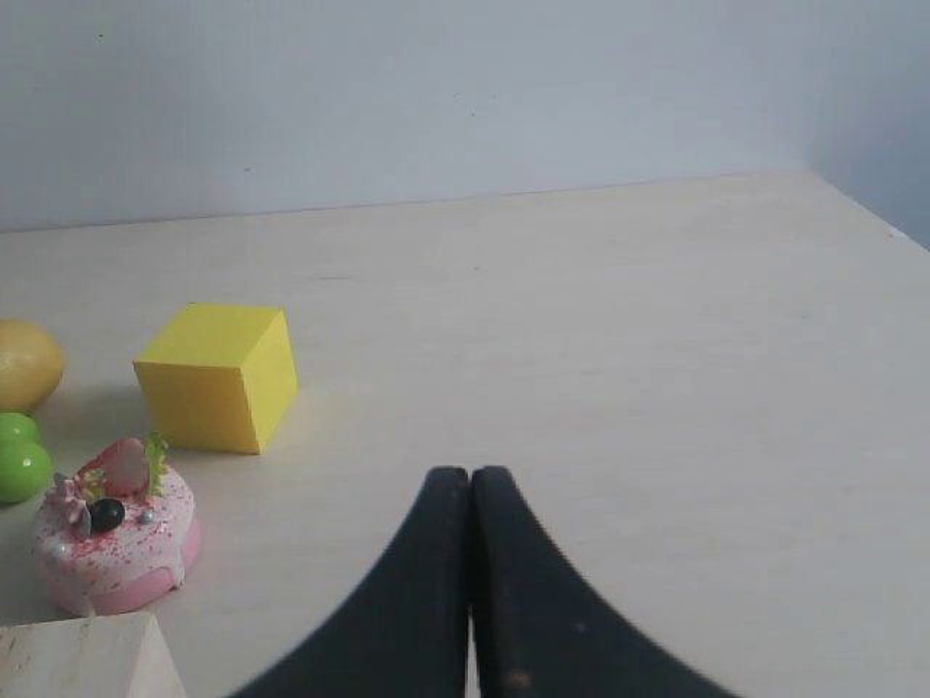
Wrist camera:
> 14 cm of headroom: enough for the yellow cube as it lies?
Yes
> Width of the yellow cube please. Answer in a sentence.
The width across the yellow cube works out to 9 cm.
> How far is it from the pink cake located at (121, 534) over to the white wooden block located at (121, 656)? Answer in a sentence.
A string stretched from the pink cake located at (121, 534) to the white wooden block located at (121, 656) would measure 7 cm.
